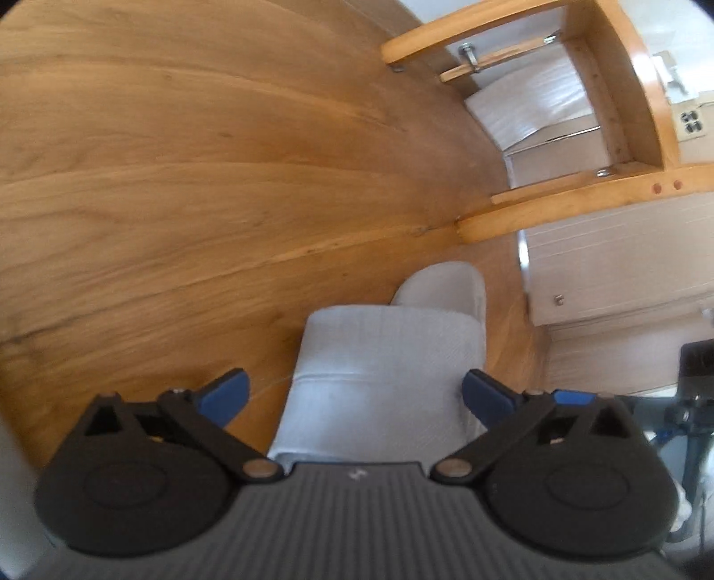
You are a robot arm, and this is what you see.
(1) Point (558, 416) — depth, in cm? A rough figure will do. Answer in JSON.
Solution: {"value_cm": 8}
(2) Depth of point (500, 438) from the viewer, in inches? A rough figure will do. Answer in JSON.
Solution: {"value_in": 3}
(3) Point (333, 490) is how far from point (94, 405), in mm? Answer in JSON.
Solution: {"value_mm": 74}
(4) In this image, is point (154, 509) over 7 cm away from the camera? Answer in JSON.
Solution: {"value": false}
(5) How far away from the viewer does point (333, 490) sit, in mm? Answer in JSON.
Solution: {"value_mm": 54}
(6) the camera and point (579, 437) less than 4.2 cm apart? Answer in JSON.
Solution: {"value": false}
